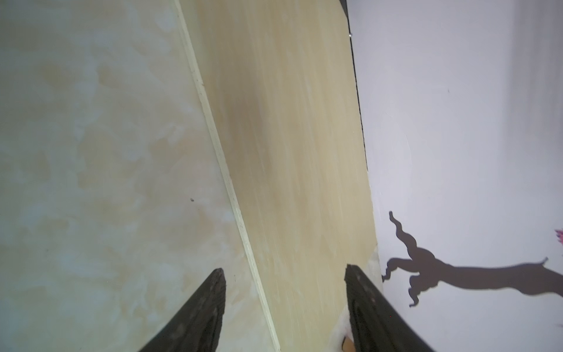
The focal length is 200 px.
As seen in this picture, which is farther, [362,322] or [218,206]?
[218,206]

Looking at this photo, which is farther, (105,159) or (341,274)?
(341,274)

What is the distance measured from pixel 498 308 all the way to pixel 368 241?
280mm

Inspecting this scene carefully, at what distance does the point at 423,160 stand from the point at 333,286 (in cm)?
28.3

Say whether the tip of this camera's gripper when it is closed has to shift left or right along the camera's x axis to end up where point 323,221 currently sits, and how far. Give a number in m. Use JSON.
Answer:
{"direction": "right", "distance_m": 0.058}

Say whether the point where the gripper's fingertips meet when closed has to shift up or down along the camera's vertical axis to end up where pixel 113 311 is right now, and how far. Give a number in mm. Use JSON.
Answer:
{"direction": "down", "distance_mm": 31}

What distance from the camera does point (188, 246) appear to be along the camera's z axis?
0.151 m

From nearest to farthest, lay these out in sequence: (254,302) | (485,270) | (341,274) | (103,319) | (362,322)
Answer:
(362,322)
(103,319)
(254,302)
(341,274)
(485,270)

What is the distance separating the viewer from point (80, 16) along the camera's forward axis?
11.1cm

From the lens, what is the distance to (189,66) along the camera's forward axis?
153mm

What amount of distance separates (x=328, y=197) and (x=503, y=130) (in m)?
0.291

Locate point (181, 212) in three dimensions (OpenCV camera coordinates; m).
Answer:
(-0.076, 0.031, 0.148)

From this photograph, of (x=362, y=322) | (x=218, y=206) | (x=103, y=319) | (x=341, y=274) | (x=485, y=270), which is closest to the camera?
(x=362, y=322)

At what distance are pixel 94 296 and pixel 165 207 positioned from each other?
0.057 metres

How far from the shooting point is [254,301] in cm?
19.5

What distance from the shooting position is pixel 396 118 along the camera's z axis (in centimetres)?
39.1

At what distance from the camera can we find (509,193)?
32.5cm

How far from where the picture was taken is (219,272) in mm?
88

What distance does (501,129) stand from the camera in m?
0.306

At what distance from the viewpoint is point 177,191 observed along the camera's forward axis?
14.5 cm

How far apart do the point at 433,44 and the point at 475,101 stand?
109 mm

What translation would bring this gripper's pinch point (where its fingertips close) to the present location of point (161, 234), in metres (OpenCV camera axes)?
(-0.086, -0.007, 0.042)

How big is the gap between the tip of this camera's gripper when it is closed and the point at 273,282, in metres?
0.135

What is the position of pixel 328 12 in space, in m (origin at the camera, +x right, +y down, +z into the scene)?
(0.070, -0.229, 0.307)

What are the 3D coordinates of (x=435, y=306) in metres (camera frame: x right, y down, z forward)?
(0.363, 0.307, 0.467)

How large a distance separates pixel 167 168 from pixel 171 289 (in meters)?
0.082

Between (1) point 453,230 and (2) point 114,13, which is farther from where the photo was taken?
(1) point 453,230
